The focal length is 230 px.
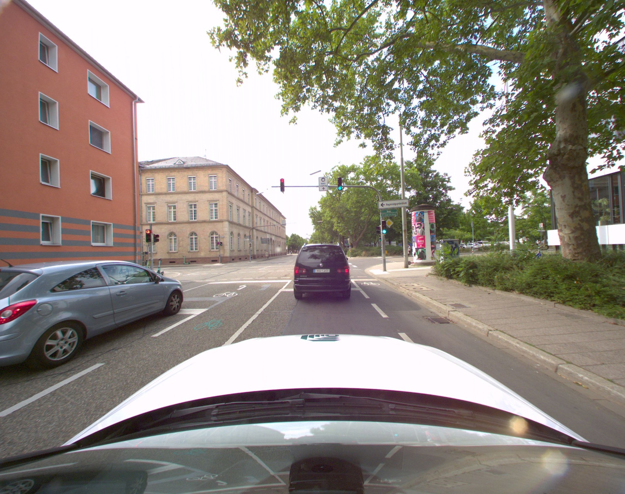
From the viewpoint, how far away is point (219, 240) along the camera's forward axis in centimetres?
3247

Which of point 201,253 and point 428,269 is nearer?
point 428,269

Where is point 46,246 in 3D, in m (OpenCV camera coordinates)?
(-12.30, 0.05, 10.65)

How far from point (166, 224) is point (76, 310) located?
34.5 meters

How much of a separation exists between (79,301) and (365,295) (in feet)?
21.8

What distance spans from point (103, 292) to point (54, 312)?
741mm

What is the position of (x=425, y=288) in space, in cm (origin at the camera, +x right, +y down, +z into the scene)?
(372, 144, 799)

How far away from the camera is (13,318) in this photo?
293cm

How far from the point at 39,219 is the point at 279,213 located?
63.2 metres

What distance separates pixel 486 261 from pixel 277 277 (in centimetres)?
964

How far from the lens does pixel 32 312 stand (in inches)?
117

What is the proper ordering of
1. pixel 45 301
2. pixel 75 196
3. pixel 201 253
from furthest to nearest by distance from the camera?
1. pixel 201 253
2. pixel 75 196
3. pixel 45 301

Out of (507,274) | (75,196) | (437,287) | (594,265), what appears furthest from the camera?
(75,196)

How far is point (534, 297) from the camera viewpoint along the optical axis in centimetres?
539

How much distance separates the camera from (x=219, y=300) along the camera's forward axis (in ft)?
23.9

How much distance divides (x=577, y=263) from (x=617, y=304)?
116 centimetres

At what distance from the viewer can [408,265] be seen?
1632cm

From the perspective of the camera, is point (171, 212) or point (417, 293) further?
point (171, 212)

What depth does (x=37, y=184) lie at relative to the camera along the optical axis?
408 inches

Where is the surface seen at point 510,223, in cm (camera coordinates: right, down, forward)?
(1410, -156, 1703)

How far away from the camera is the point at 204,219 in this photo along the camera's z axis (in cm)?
3287

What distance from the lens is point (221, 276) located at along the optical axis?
49.2 feet
